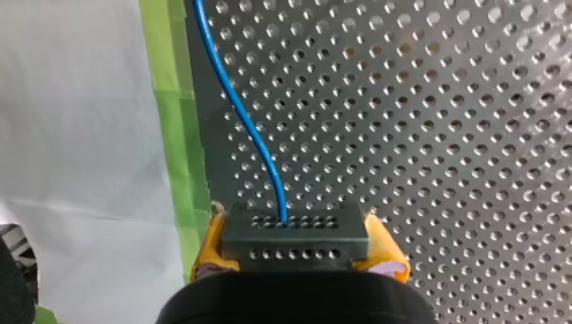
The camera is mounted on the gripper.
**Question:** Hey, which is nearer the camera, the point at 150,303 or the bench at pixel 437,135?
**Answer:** The bench at pixel 437,135 is closer.

